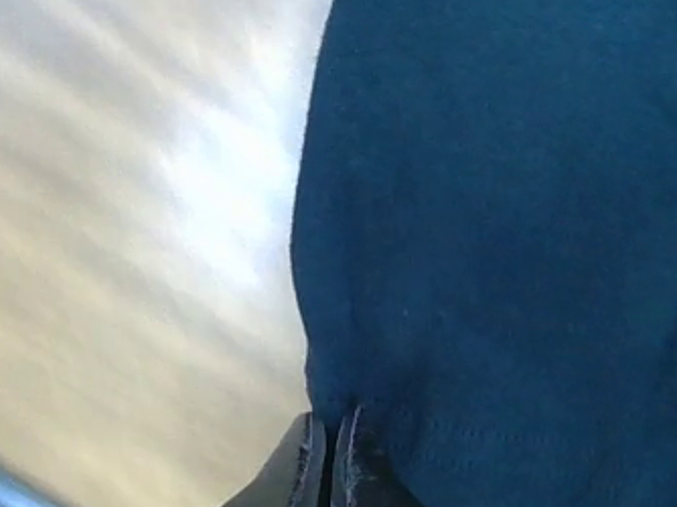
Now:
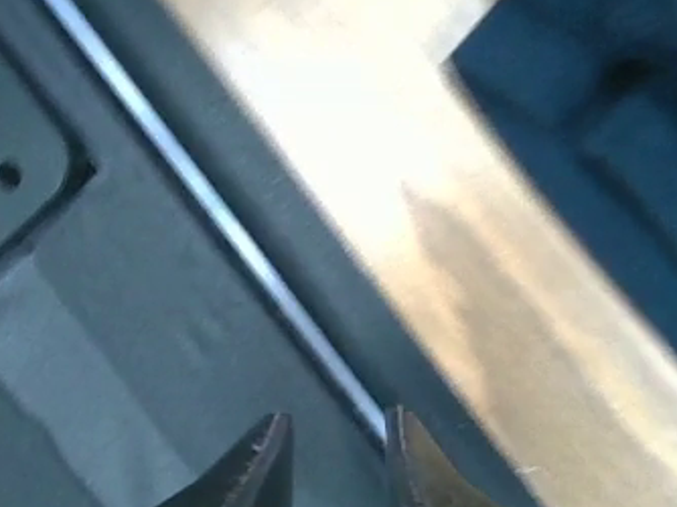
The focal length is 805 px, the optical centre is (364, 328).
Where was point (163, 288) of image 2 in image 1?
out of view
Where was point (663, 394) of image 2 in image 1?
out of view
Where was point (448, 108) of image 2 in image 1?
hidden
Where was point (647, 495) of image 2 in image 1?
out of view
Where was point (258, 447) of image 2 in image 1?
on the gripper
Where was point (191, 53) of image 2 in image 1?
[39, 488]
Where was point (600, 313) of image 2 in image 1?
out of view
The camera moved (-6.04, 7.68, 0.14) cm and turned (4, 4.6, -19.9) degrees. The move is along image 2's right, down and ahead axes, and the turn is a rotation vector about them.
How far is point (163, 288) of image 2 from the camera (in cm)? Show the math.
Same point in image 1: out of view, so can't triangulate
Depth by eye: about 18.0 cm
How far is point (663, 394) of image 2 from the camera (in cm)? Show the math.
Same point in image 1: out of view, so can't triangulate
Depth by eye: about 16.7 cm
